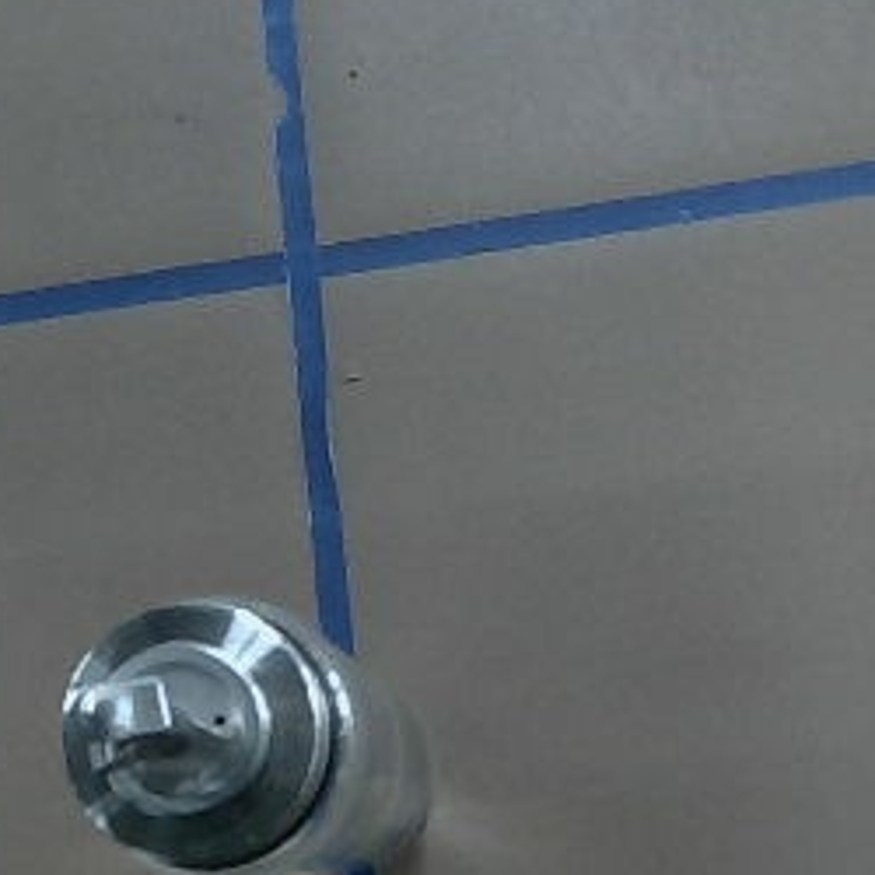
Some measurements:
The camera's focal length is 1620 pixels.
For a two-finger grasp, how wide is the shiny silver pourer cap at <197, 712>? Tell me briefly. Around 5.2 centimeters across.
